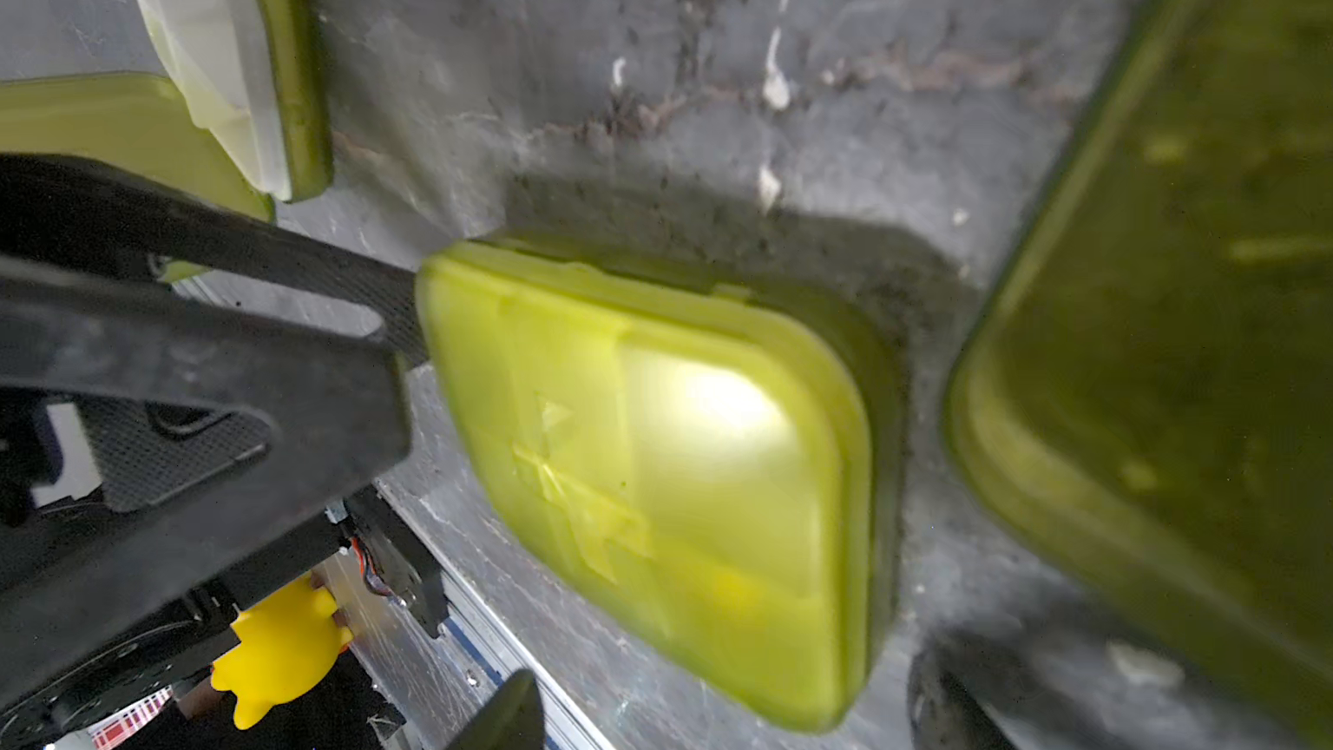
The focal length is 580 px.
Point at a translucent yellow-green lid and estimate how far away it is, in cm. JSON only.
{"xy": [667, 430], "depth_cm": 8.3}
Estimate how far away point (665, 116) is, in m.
0.091
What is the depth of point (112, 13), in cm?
25.3
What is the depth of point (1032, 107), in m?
0.060
